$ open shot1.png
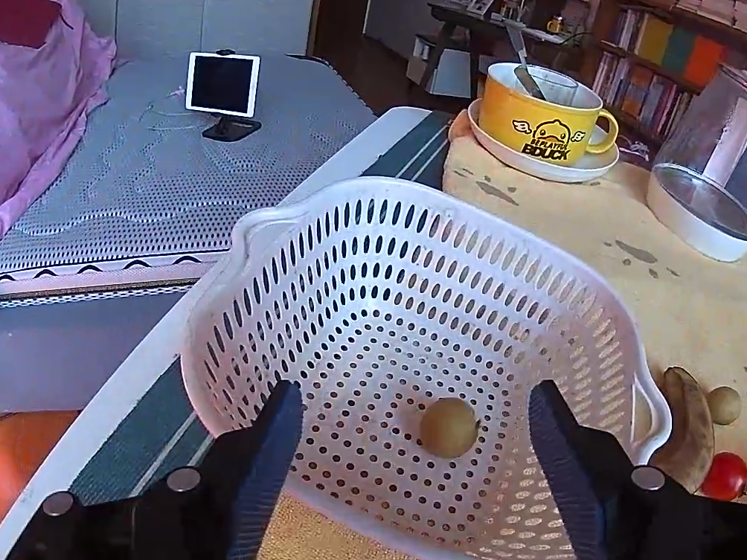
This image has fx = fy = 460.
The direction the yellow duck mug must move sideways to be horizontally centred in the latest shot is left.
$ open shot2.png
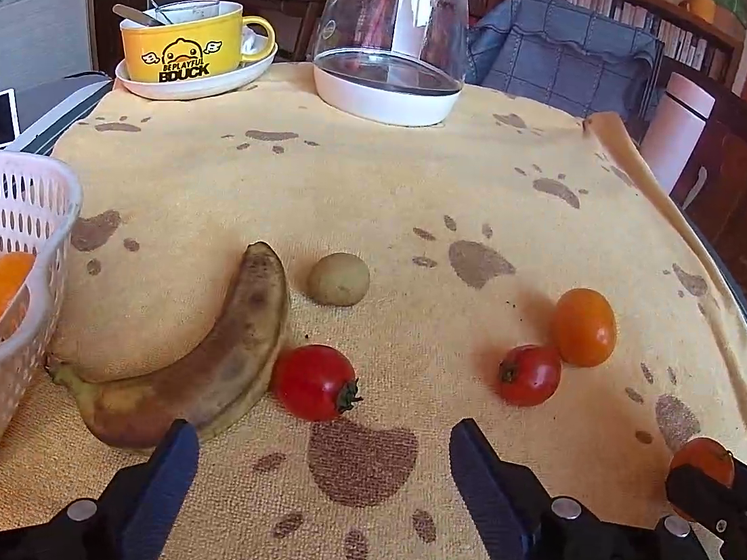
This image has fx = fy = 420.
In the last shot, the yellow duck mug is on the left.
